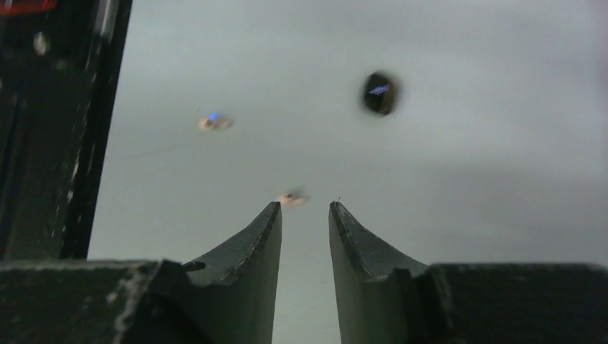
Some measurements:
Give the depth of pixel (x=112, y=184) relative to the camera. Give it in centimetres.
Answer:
31.4 centimetres
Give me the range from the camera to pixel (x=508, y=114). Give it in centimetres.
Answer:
45.4 centimetres
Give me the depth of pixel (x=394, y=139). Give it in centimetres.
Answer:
40.0 centimetres
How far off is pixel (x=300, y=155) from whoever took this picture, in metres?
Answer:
0.366 metres
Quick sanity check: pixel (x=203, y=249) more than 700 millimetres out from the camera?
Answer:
no
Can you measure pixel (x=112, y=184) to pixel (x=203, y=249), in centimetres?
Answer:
11.4 centimetres
